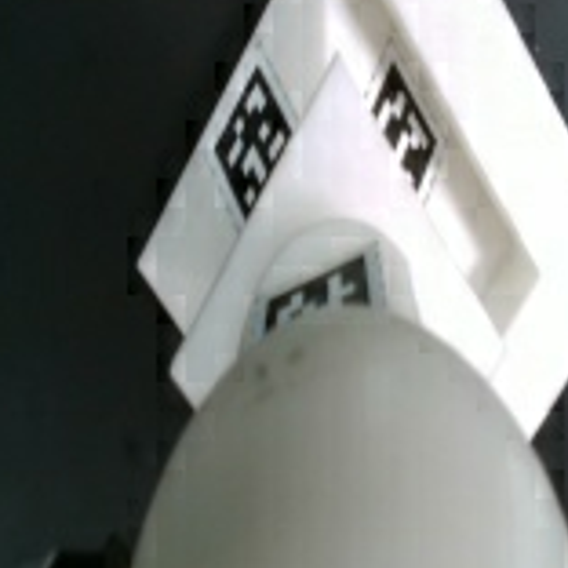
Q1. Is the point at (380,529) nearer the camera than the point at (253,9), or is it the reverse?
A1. The point at (380,529).

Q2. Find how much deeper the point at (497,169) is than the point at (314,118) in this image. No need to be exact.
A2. 32mm.

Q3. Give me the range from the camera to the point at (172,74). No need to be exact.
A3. 186mm.

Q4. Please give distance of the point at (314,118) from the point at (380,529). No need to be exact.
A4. 74mm.

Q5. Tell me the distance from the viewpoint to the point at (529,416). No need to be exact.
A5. 171mm.

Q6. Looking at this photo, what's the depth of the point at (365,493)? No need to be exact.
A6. 63mm.

